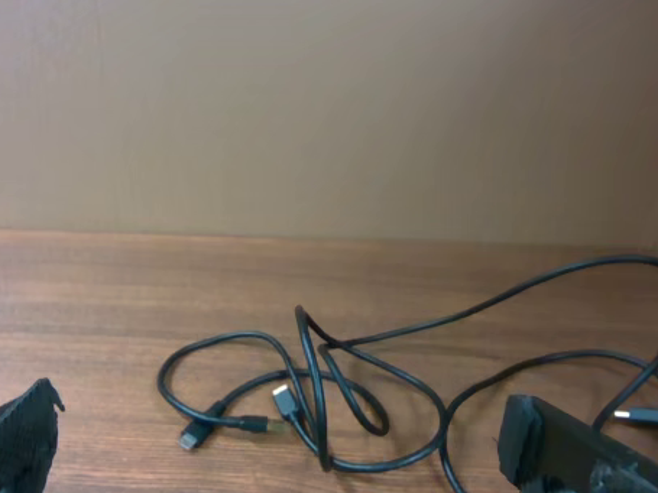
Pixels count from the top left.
In this image, the depth of the point at 292,28 is roughly 52.9 centimeters.
distance from the point at 340,57 to the point at 114,33 is roughly 26.1 centimeters
In terms of distance to the camera, between the point at 114,33 and the point at 114,352 the larger belongs to the point at 114,33.
The point at 70,376 is at a depth of 35.7 centimeters.
Taking depth into account, the point at 81,55 and the point at 114,352 are 35.7 centimeters apart.
